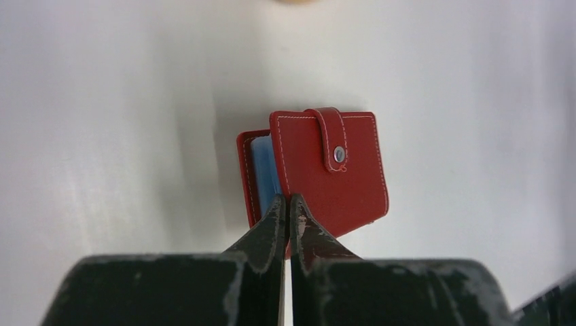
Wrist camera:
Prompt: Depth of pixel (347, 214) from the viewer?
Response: The camera is 16.5 cm from pixel (347, 214).

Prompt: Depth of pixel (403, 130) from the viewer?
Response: The camera is 23.2 cm from pixel (403, 130).

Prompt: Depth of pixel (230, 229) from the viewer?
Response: The camera is 17.8 cm from pixel (230, 229).

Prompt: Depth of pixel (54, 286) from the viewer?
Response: The camera is 14.2 cm from pixel (54, 286).

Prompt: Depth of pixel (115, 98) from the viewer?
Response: The camera is 14.9 cm from pixel (115, 98).

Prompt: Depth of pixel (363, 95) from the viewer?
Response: The camera is 21.3 cm from pixel (363, 95).

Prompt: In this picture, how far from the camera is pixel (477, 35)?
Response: Maybe 26.3 cm.

